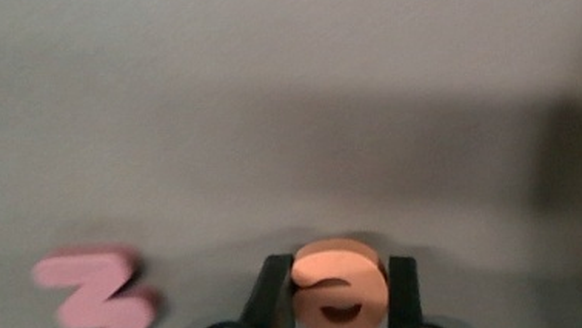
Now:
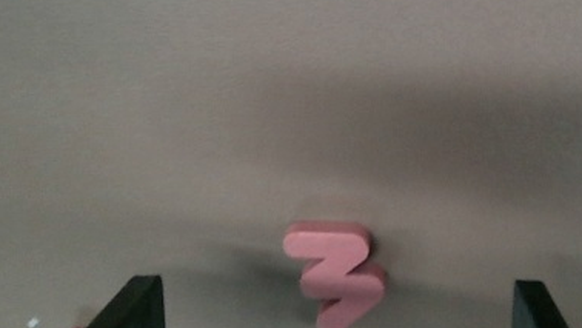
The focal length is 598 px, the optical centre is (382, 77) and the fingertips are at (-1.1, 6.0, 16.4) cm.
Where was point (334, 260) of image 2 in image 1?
[92, 285]
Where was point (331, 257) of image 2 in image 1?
[89, 283]
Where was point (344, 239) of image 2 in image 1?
[98, 262]
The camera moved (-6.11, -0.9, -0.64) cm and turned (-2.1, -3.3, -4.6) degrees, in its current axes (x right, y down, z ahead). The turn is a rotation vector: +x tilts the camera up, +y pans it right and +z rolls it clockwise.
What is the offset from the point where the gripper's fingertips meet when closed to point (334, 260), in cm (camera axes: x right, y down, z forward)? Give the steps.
Match in image 1: (92, 285)
Lens distortion: small
With the camera's turn undone = (92, 285) rotated by (2.1, 3.3, 4.6) degrees = (122, 234)
Shift in x = 122 − 334 = -212 px
Pixels from centre = 122 − 382 = -260 px
Depth = (focal length × move right − pixels from centre × move ahead) / shift = (598 × (-6.11) − (-260) × (-0.64)) / (-212) = (-3653.78 − 166.4) / (-212) = -3820.18 / (-212) = 18.0 cm
Right of the camera = (x − centre x) × depth / focal length = (334 − 382) × 18.0 / 598 = -1.4 cm
Down from the camera = (y − centre y) × depth / focal length = (260 − 77) × 18.0 / 598 = 5.5 cm
Offset = (right, down, depth) − fingertips = (-1.4, 5.5, 18.0) − (-1.1, 6.0, 16.4) = (-0.3, -0.5, 1.6) cm
Between the fingers? no
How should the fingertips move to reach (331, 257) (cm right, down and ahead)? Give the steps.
Match in image 1: (89, 283)
Lens distortion: small
With the camera's turn undone = (89, 283) rotated by (2.1, 3.3, 4.6) degrees = (120, 232)
Shift in x = 120 − 331 = -211 px
Pixels from centre = 120 − 382 = -262 px
Depth = (focal length × move right − pixels from centre × move ahead) / shift = (598 × (-6.11) − (-262) × (-0.64)) / (-211) = (-3653.78 − 167.68) / (-211) = -3821.46 / (-211) = 18.1 cm
Right of the camera = (x − centre x) × depth / focal length = (331 − 382) × 18.1 / 598 = -1.5 cm
Down from the camera = (y − centre y) × depth / focal length = (257 − 77) × 18.1 / 598 = 5.4 cm
Offset = (right, down, depth) − fingertips = (-1.5, 5.4, 18.1) − (-1.1, 6.0, 16.4) = (-0.4, -0.6, 1.7) cm
Between the fingers? no
